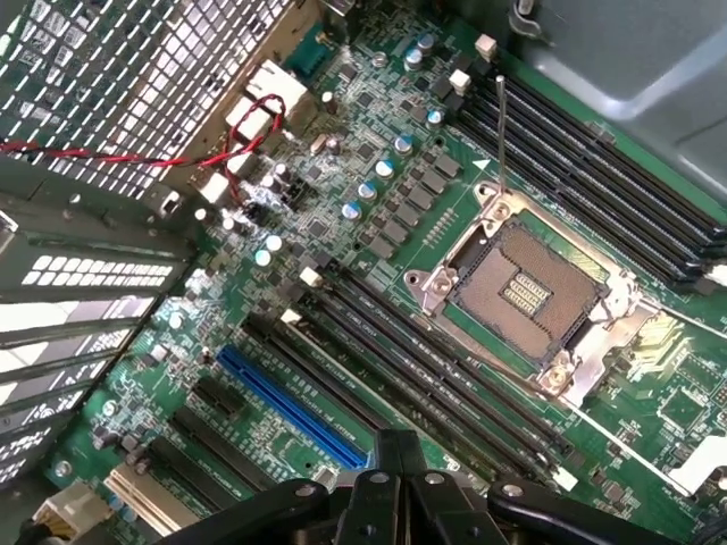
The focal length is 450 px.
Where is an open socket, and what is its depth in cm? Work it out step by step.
Pixel: (523, 290)
Endpoints: (498, 336), (576, 232)
Apparent size = sqrt((576 - 498)^2 + (336 - 232)^2) = 130 px
Physical size ≈ 6.4 cm
Depth = focal length * physical size / apparent size = 450 * 6.4 / 130 = 22.2 cm
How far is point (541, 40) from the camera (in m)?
0.20
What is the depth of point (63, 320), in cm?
17.5
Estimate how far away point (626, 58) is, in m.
0.18
